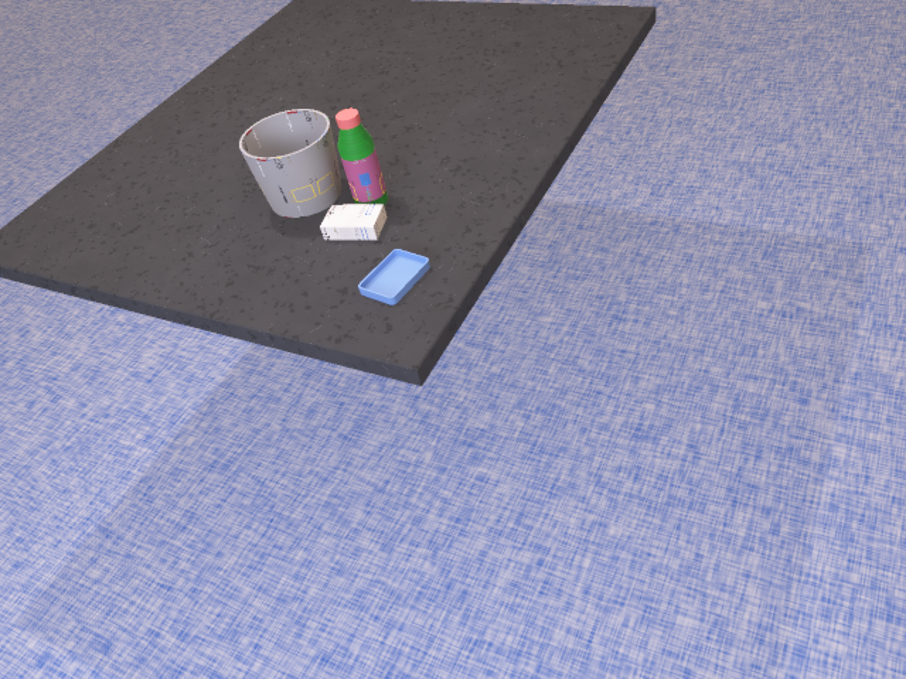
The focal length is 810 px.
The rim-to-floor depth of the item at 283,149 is 101 mm.
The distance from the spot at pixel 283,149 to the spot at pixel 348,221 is 196 mm.
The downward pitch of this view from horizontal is 44 deg.
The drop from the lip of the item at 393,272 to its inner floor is 9 mm.
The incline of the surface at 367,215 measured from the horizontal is 1 deg.
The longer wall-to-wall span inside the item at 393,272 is 77 mm.
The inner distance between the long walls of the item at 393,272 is 52 mm.
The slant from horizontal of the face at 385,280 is 0 deg.
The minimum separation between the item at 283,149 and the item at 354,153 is 20 mm.
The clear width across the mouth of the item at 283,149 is 120 mm.
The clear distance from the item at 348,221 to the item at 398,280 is 49 mm.
